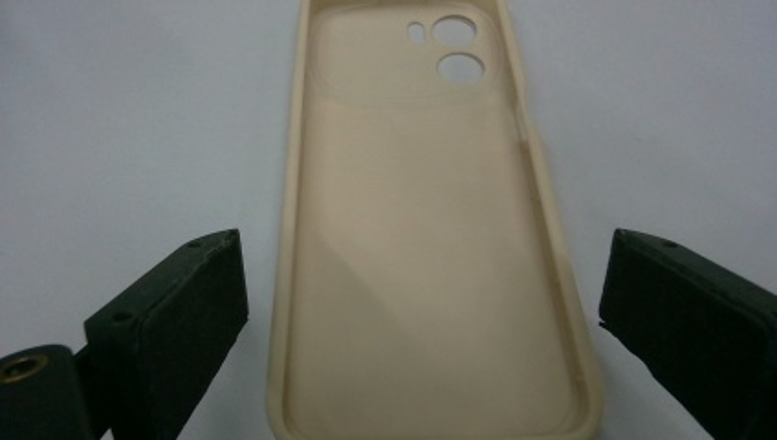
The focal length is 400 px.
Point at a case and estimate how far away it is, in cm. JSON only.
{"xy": [426, 241], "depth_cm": 12.3}
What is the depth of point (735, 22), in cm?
16.7
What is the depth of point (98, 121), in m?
0.14
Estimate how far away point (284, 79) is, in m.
0.15
